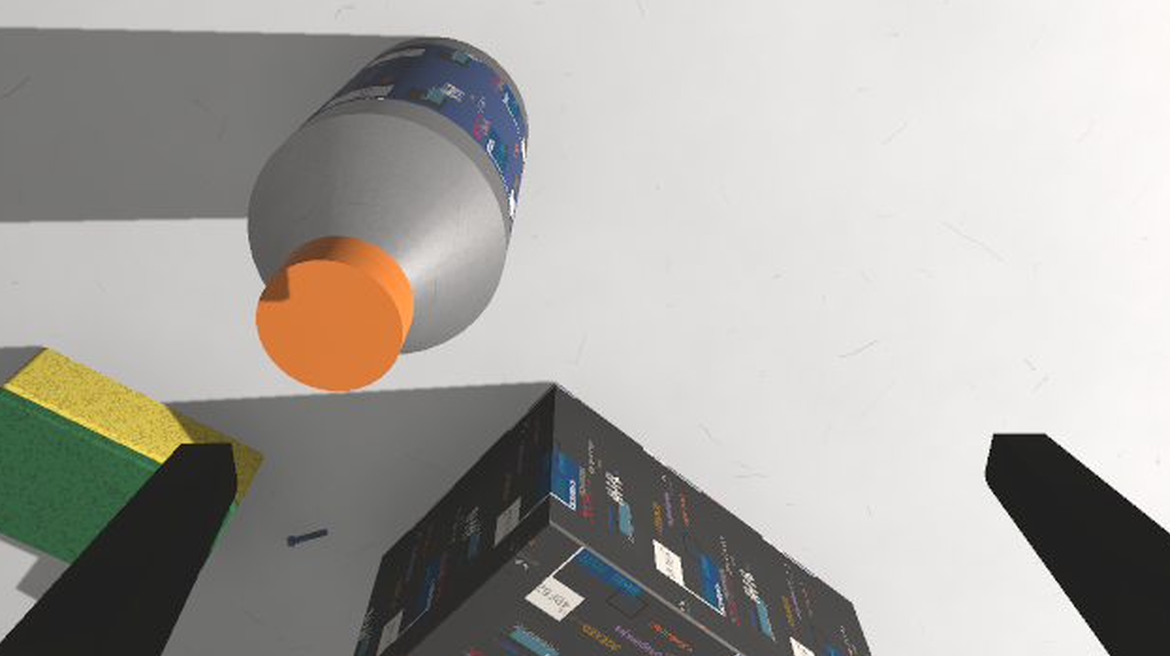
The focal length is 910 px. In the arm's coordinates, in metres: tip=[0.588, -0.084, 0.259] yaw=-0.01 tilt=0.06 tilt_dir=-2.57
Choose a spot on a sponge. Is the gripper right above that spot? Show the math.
Sponge: pixel (72, 455)
Spot straight below the gripper: (593, 102)
Error right in the image ≈ -0.197 m
Error up in the image ≈ -0.126 m
Image right, in the arm's axes = (cos(yaw), sin(yaw)) = (cos(-0.01), sin(-0.01)) = (1.000, -0.010)
Image up, in the arm's axes = (-sin(yaw), cos(yaw)) = (0.010, 1.000)
Move = error right × image right + error up × image up = -0.197 × (1.000, -0.010) + (-0.126) × (0.010, 1.000) = (-0.198, -0.124) m
New position = tip + move = (0.588, -0.084) + (-0.198, -0.124) = (0.390, -0.208) m
Length of the move = √((-0.198)² + (-0.124)²) = 0.234 m
Lined up (within 0.02 m)? 0.234 ≥ 0.02, so no
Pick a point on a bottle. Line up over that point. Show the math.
Bottle: pixel (388, 213)
Spot straight below the gripper: (593, 102)
Error right in the image ≈ -0.047 m
Error up in the image ≈ 0.007 m (as if seen from straight overhead; perspective puts the point's pixel below the landing spot)
Image right, in the arm's axes = (cos(yaw), sin(yaw)) = (cos(-0.01), sin(-0.01)) = (1.000, -0.010)
Image up, in the arm's axes = (-sin(yaw), cos(yaw)) = (0.010, 1.000)
Move = error right × image right + error up × image up = -0.047 × (1.000, -0.010) + 0.007 × (0.010, 1.000) = (-0.047, 0.007) m
New position = tip + move = (0.588, -0.084) + (-0.047, 0.007) = (0.541, -0.077) m
Length of the move = √((-0.047)² + 0.007²) = 0.048 m
Already lined up (within 0.02 m)? 0.048 ≥ 0.02, so no
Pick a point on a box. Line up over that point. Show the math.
Box: pixel (612, 638)
Spot straight below the gripper: (593, 102)
Error right in the image ≈ 0.007 m
Error up in the image ≈ -0.163 m
Image right, in the arm's axes = (cos(yaw), sin(yaw)) = (cos(-0.01), sin(-0.01)) = (1.000, -0.010)
Image up, in the arm's axes = (-sin(yaw), cos(yaw)) = (0.010, 1.000)
Move = error right × image right + error up × image up = 0.007 × (1.000, -0.010) + (-0.163) × (0.010, 1.000) = (0.005, -0.163) m
New position = tip + move = (0.588, -0.084) + (0.005, -0.163) = (0.593, -0.247) m
Length of the move = √(0.005² + (-0.163)²) = 0.163 m
Already lined up (within 0.02 m)? 0.163 ≥ 0.02, so no
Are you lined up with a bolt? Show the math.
Bolt: pixel (305, 538)
Spot straight below the gripper: (593, 102)
Error right in the image ≈ -0.125 m
Error up in the image ≈ -0.193 m
Image right, in the arm's axes = (cos(yaw), sin(yaw)) = (cos(-0.01), sin(-0.01)) = (1.000, -0.010)
Image up, in the arm's axes = (-sin(yaw), cos(yaw)) = (0.010, 1.000)
Move = error right × image right + error up × image up = -0.125 × (1.000, -0.010) + (-0.193) × (0.010, 1.000) = (-0.127, -0.192) m
New position = tip + move = (0.588, -0.084) + (-0.127, -0.192) = (0.461, -0.276) m
Length of the move = √((-0.127)² + (-0.192)²) = 0.230 m
Lined up (within 0.02 m)? 0.230 ≥ 0.02, so no
